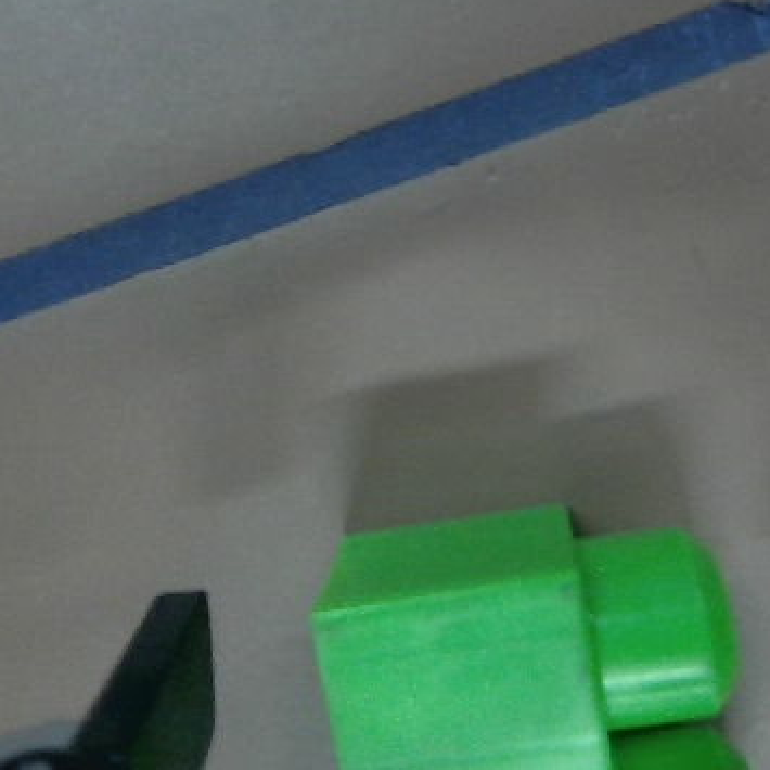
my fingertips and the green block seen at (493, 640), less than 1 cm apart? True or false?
false
